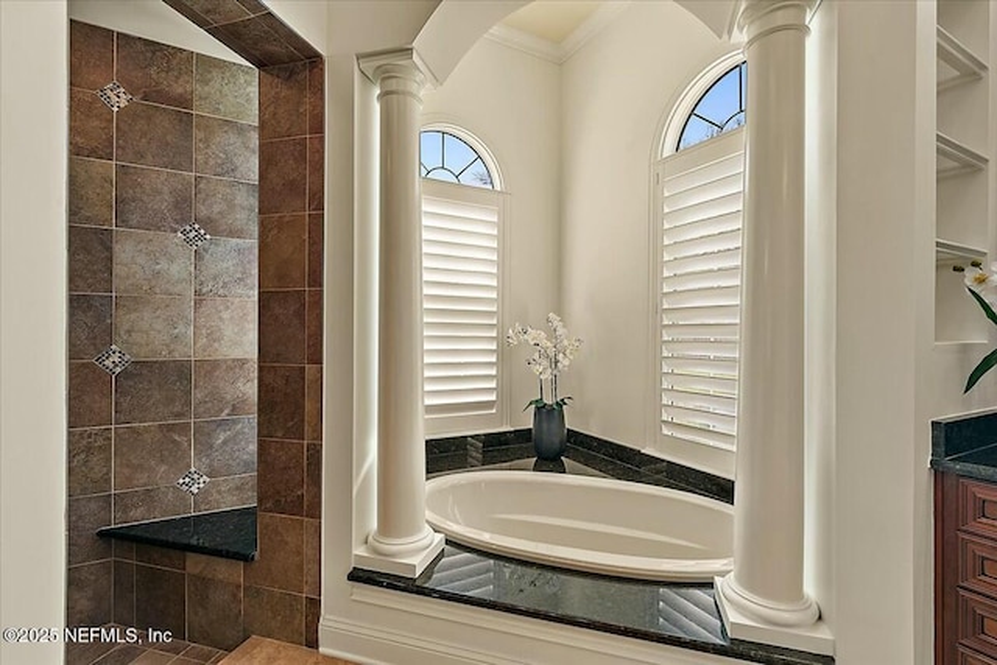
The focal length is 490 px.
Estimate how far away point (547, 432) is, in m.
2.721
